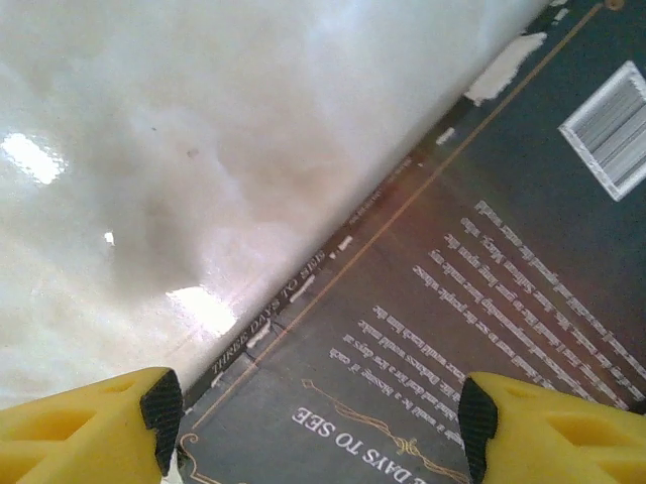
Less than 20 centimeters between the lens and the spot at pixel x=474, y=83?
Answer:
Yes.
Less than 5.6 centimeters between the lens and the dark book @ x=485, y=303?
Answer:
No.
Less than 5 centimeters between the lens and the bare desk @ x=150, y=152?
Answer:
No.
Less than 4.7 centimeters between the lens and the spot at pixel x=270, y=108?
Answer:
No.
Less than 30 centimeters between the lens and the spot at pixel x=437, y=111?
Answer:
Yes.
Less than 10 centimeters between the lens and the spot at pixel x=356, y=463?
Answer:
No.
